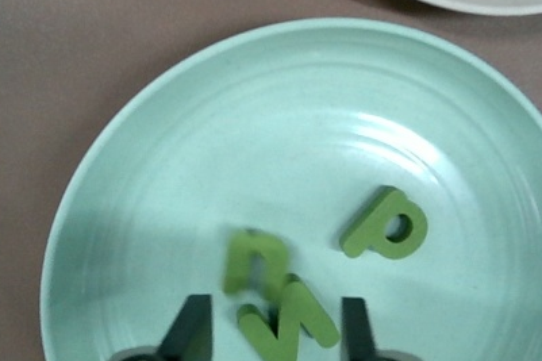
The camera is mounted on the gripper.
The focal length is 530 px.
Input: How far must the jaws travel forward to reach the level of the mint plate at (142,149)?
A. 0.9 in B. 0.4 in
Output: A
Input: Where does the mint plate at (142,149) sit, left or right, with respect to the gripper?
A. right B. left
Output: B
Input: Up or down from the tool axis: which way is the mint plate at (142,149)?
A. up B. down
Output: A
